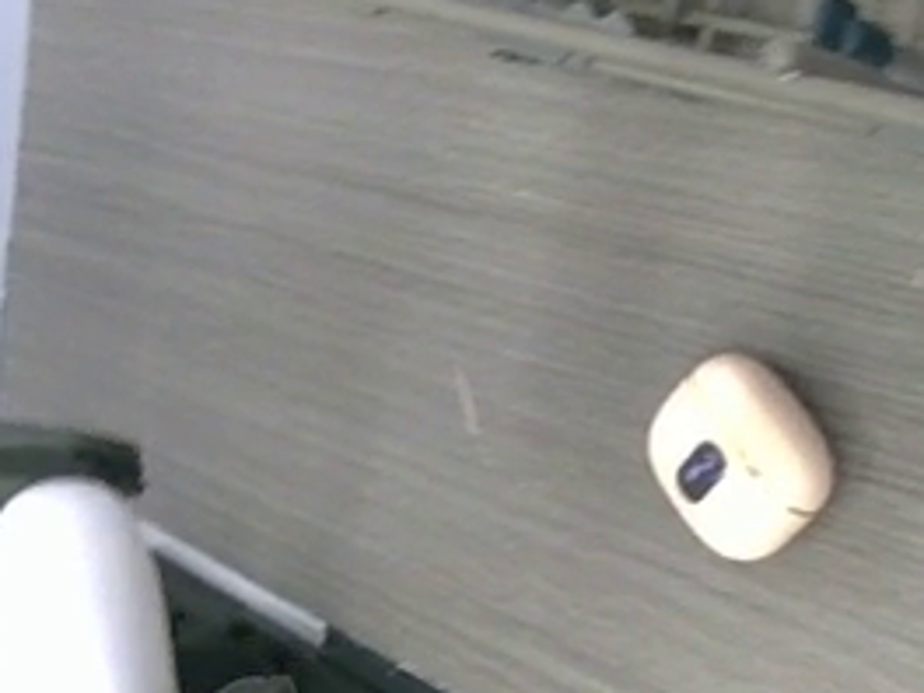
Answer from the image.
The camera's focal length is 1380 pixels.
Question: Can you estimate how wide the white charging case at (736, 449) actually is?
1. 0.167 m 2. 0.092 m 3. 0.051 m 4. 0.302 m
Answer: 3.

